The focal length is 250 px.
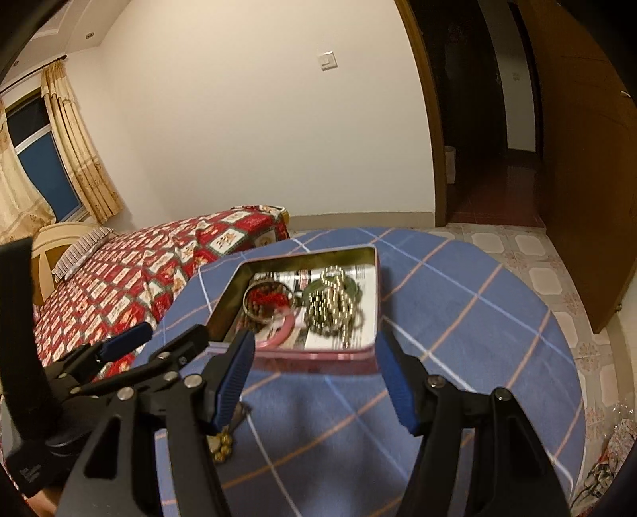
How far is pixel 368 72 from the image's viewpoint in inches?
34.85

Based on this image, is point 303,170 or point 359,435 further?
point 303,170

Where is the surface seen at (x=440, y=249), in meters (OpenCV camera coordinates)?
(0.179, -0.031, 0.303)

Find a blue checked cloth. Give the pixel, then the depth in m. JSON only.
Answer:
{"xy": [458, 318], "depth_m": 0.224}

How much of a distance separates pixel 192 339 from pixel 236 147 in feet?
5.283

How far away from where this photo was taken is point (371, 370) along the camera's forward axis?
0.694 feet

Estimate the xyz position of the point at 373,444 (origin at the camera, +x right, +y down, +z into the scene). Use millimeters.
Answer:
(52, 145, 163)

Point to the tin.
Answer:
[374, 302]

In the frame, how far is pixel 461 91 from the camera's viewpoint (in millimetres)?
1655

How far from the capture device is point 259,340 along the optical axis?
28.9 centimetres

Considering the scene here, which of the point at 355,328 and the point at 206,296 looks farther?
the point at 206,296

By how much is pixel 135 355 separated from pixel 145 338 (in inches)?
9.93

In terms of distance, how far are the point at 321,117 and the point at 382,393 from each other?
4.409ft

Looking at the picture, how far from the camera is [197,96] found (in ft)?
3.956

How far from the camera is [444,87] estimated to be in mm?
1716

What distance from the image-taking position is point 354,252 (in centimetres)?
31.1

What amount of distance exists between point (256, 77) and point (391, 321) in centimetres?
148.3

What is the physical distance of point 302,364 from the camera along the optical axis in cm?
22.4
